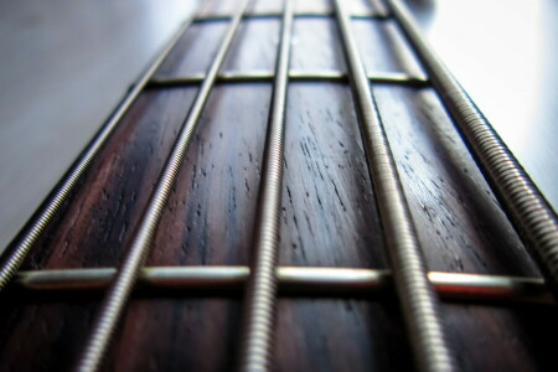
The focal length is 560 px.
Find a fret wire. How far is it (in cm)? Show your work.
Pixel: (290, 282)
Endpoints: (15, 278), (551, 296)
Apparent size = sqrt((551 - 15)^2 + (296 - 278)^2) = 536 px
Actual size ≈ 6.2 cm
Depth = focal length * actual size / apparent size = 560 * 6.2 / 536 = 6.5 cm
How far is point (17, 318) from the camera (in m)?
0.066
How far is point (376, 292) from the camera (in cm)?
6.4
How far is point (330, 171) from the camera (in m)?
0.083
